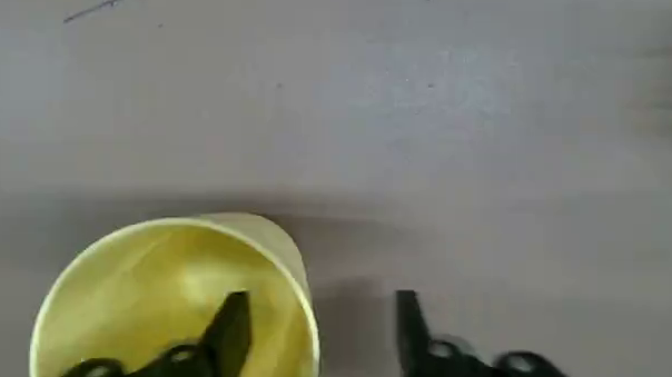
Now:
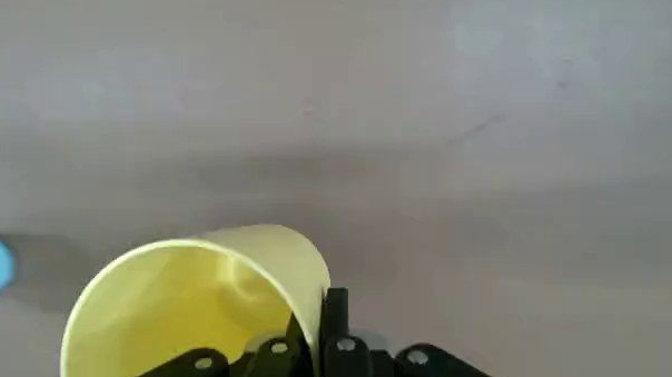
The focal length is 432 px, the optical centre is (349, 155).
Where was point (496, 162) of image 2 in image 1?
[133, 61]
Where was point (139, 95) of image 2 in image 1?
out of view
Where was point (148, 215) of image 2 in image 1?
out of view
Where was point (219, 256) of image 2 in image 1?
moved
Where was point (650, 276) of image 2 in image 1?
[369, 274]
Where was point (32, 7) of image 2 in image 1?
out of view
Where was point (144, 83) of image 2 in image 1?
out of view
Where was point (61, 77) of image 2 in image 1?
out of view
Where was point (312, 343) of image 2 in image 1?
on the gripper
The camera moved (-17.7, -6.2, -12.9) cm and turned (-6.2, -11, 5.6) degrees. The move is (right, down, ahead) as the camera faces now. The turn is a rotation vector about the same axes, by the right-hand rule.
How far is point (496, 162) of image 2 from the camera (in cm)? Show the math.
Match in image 1: (133, 61)
Lens distortion: small
Without the rotation = (133, 61) rotated by (6.2, 11, -5.6) degrees = (215, 37)
Parallax in x = 215 - 496 = -281 px
Pixels from centre = 215 - 349 = -134 px
Depth = (focal length × move right - pixels from centre × move ahead) / parallax = (432 × (-17.7) - (-134) × (-12.9)) / (-281) = (-7646.4 - 1728.6) / (-281) = -9375 / (-281) = 33.4 cm
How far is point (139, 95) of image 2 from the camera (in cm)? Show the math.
Match in image 1: out of view, so can't triangulate
Depth ≈ 36.9 cm
